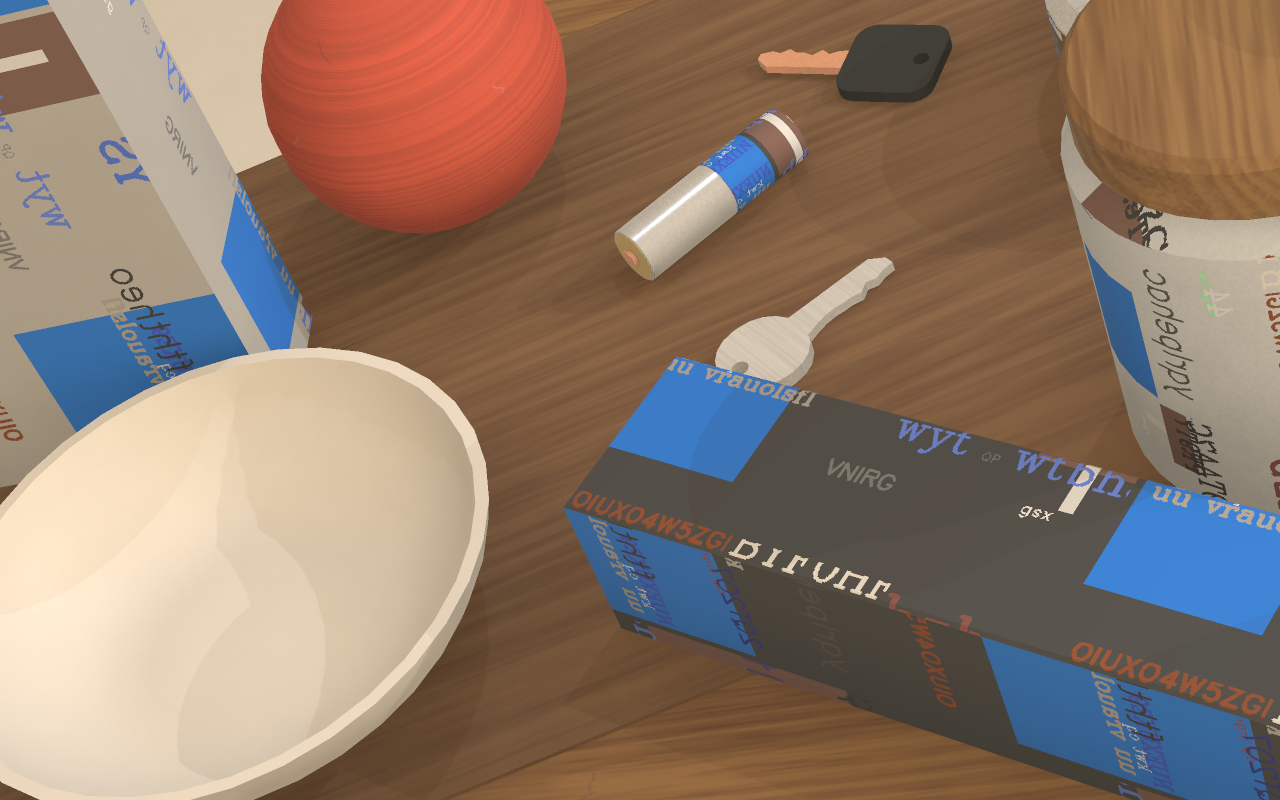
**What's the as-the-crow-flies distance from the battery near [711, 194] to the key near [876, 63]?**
about 6.1 cm

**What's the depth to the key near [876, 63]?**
about 68.3 cm

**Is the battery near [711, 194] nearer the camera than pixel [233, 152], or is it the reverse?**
the battery near [711, 194]

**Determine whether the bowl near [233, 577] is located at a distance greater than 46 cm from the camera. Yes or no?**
yes

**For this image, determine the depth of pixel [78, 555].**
about 63.1 cm

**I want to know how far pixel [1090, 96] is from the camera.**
about 50.7 cm

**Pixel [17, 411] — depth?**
about 65.7 cm

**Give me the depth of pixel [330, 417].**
about 63.2 cm

